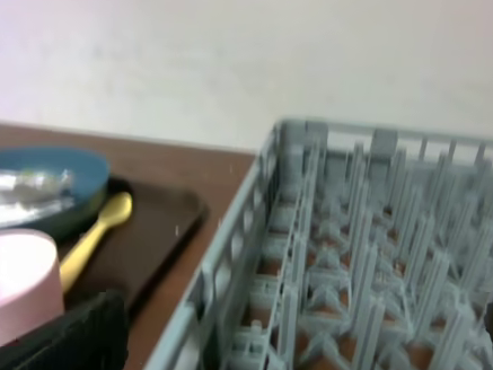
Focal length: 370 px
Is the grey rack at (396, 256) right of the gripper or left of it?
Right, no doubt.

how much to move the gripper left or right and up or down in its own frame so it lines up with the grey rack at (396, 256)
Move the gripper 10.0 centimetres right and 15.9 centimetres down.

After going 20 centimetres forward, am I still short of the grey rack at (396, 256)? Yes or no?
yes

